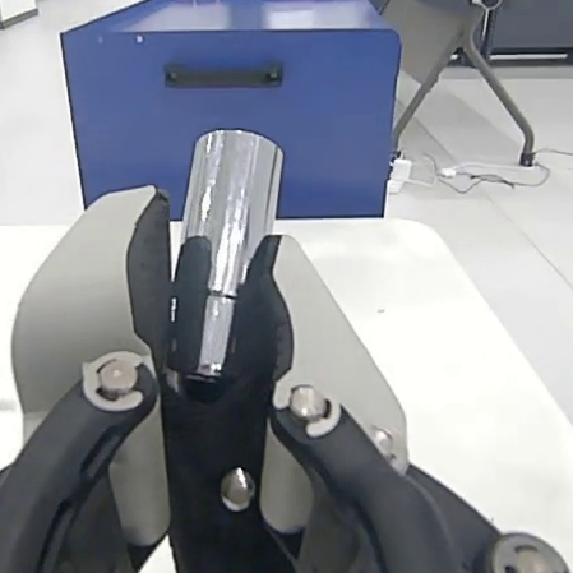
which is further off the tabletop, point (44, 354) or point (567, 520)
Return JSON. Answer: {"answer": "point (44, 354)"}
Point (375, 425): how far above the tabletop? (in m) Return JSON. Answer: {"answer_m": 0.240}
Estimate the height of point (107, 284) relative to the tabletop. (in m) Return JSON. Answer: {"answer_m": 0.255}
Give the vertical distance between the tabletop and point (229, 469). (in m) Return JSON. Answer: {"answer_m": 0.219}
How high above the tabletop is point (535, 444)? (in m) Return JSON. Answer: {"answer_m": 0.000}
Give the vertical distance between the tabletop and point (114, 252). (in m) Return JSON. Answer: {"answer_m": 0.257}
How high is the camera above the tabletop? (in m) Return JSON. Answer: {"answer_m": 0.302}
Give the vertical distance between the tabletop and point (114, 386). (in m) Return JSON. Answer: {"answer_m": 0.249}
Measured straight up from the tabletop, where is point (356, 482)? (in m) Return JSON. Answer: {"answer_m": 0.241}
